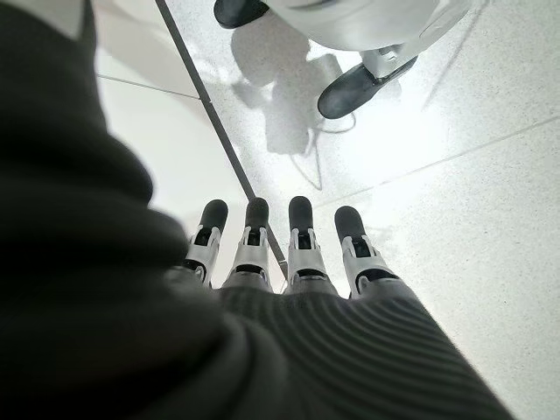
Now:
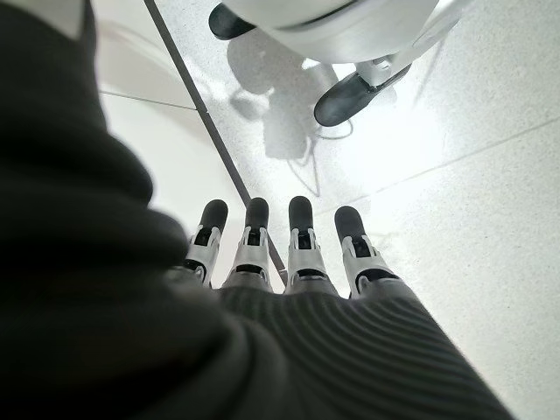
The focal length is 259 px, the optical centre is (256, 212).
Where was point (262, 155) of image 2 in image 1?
[265, 146]
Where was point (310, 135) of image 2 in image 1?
[313, 127]
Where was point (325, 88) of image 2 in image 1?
[330, 80]
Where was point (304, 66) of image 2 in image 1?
[309, 58]
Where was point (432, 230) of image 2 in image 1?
[432, 224]
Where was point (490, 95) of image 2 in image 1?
[495, 90]
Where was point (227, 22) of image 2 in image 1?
[233, 10]
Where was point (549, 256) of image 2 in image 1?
[547, 253]
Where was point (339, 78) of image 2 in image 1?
[343, 70]
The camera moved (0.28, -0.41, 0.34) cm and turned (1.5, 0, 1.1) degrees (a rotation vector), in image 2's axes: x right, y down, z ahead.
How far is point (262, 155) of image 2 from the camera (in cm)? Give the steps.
Match in image 1: (265, 146)
Lens distortion: small
With the camera's turn undone = (265, 146) rotated by (-1.5, 0, -1.1) degrees = (264, 153)
Parallax in x = 264 - 262 = 2 px, too small to triangulate
Depth ≈ 54.0 cm
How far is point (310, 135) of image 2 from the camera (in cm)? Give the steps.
Match in image 1: (313, 127)
Lens distortion: small
With the camera's turn undone = (313, 127) rotated by (-1.5, 0, -1.1) degrees = (311, 133)
Parallax in y = 133 - 135 = -2 px, too small to triangulate
Depth ≈ 51.5 cm
